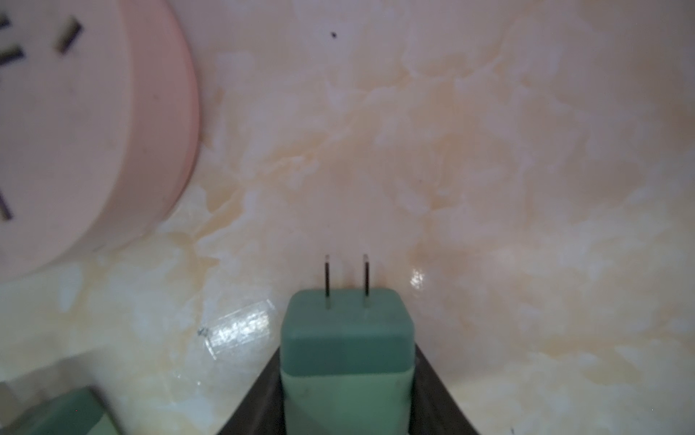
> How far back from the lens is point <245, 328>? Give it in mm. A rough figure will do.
96 millimetres
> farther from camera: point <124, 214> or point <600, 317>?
point <600, 317>
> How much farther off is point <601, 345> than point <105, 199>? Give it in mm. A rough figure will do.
45 millimetres
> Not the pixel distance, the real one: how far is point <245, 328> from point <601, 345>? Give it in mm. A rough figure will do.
151 millimetres
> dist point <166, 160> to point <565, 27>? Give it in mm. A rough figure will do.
140 millimetres
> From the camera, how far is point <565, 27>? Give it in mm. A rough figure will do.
85 millimetres
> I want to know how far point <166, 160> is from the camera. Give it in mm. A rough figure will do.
73 millimetres
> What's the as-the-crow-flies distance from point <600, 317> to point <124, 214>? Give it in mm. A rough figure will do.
180 millimetres
